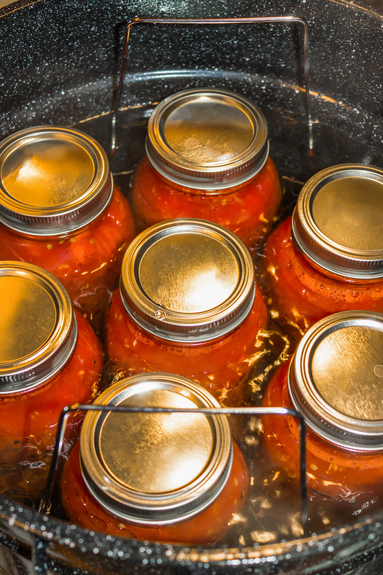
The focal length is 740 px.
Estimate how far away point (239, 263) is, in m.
0.440
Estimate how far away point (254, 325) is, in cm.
45.7
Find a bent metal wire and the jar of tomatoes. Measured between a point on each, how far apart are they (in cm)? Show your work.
Bent metal wire: pixel (174, 410), depth ≈ 35.9 cm
Jar of tomatoes: pixel (155, 466), depth ≈ 37.2 cm
Gap in the image plane ≈ 3.2 cm
Depth gap = 37.2 - 35.9 = 1.3 cm
Straight-line distance = sqrt(gap in the image plane^2 + depth gap^2) = sqrt(3.2^2 + 1.3^2) = 3.5 cm
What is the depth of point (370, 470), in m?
0.403
